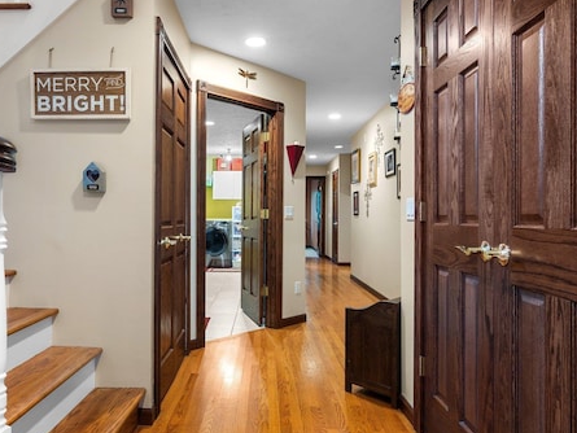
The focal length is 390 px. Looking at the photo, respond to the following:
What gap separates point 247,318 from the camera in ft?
13.7

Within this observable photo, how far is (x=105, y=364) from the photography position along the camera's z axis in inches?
76.4

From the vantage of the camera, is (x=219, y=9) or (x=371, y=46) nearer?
(x=219, y=9)

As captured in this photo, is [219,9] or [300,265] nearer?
[219,9]

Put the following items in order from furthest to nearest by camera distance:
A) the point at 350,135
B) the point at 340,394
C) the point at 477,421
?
the point at 350,135 > the point at 340,394 > the point at 477,421

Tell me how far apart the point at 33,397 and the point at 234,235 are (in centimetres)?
697

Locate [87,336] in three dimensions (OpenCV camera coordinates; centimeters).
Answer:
(-103, 61, 192)

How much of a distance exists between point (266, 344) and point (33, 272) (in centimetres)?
196

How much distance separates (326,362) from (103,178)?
6.70 feet

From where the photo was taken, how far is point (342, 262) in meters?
8.62

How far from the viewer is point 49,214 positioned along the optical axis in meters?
1.91

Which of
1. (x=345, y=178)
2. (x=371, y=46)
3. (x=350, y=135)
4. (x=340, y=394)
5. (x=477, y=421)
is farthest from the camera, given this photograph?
(x=345, y=178)

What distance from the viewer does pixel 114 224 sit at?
6.35ft

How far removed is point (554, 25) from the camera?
1.10 metres

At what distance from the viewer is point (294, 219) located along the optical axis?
13.2 feet

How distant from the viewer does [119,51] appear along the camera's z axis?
195 centimetres

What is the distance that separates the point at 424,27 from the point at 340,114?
12.1ft

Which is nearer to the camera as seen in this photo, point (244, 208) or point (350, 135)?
point (244, 208)

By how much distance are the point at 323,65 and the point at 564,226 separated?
9.94 feet

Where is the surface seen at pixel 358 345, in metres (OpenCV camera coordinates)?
(0.41, 0.77, 2.41)

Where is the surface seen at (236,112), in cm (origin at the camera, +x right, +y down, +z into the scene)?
(-73, -144, 535)

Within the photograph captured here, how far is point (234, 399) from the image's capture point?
2275 millimetres

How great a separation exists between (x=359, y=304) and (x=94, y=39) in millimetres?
4102
